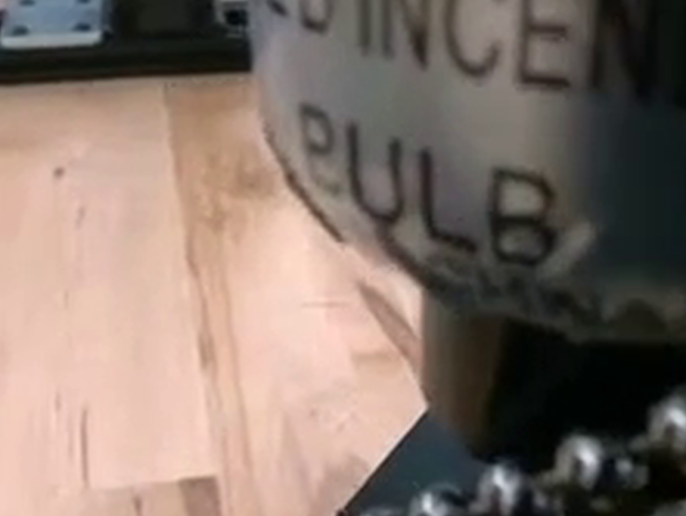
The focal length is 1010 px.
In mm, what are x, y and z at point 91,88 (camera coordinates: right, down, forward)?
(-108, -73, 443)

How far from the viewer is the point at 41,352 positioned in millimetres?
287

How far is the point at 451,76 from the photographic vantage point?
4.8 cm

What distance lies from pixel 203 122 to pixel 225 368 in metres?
0.163

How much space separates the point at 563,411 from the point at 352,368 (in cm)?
22.9

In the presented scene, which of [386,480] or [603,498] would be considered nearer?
[603,498]

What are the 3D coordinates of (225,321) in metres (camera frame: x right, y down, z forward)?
(-0.034, 0.019, 0.301)

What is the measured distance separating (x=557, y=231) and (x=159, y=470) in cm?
21.2

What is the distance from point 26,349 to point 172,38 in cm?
22.2

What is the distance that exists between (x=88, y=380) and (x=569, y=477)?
0.782ft

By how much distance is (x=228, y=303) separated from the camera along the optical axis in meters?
0.309

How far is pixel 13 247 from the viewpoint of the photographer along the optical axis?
0.333 m

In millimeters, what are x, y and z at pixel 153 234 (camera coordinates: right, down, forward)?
(-62, -8, 342)

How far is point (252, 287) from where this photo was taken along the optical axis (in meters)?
0.316

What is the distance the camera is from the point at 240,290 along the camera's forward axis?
1.030ft

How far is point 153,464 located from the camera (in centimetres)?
24.9

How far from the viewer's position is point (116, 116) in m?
0.422

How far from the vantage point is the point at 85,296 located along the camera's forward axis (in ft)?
1.020
